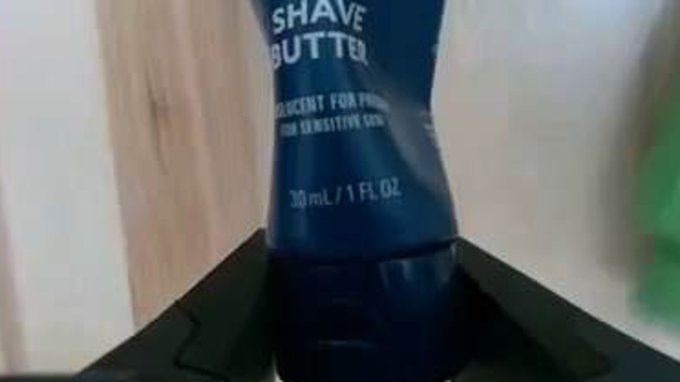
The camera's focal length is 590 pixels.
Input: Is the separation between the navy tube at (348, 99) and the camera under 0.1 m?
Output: Yes.
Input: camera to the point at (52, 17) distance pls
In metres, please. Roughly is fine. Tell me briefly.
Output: Approximately 0.15 m.
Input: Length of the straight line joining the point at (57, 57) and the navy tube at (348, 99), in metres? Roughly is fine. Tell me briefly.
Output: 0.11 m
